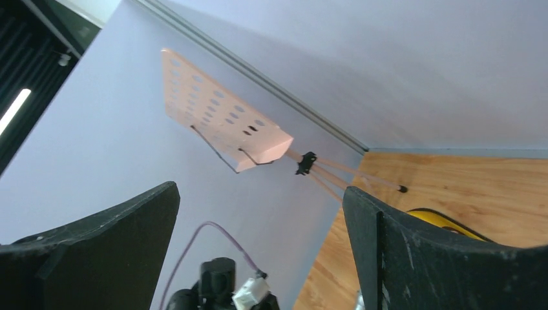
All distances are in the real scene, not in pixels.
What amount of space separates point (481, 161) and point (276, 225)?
2.008 feet

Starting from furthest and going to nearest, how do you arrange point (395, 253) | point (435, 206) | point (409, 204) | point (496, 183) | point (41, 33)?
point (41, 33), point (409, 204), point (435, 206), point (496, 183), point (395, 253)

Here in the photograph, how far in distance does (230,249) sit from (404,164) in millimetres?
614

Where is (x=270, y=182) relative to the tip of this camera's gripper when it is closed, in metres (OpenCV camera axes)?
(0.003, 0.081, 0.798)

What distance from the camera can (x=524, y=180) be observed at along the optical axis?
0.563 metres

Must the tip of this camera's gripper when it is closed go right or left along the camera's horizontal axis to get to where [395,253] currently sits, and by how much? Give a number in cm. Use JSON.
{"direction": "right", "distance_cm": 4.5}

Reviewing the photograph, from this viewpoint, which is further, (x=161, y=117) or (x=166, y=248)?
(x=161, y=117)

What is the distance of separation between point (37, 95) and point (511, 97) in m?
4.036

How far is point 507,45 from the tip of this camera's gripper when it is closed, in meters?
0.467

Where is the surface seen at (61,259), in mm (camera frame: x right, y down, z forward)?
(-50, 26, 66)

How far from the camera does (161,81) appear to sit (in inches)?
32.45

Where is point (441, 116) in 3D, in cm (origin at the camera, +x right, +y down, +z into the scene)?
(39.4, -8.5, 63.8)

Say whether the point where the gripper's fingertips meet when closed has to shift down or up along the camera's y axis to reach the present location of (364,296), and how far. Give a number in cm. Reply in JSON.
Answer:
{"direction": "down", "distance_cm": 4.2}

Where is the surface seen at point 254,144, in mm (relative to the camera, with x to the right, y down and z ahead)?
(-35, -18, 597)

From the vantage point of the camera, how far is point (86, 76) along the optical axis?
2.487 ft

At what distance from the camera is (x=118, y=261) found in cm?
9.0

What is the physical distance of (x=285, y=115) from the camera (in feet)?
3.184

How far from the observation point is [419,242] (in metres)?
0.071

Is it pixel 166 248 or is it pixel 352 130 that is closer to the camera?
pixel 166 248

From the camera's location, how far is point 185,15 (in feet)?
2.648

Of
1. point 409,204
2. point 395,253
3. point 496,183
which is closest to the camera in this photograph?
point 395,253

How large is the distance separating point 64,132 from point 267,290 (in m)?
0.673

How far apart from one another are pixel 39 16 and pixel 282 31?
2818 millimetres

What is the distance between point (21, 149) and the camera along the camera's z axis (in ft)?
2.316

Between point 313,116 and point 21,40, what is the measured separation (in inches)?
124.36

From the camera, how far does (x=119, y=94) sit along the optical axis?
0.785 m

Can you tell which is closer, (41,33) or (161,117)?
(161,117)
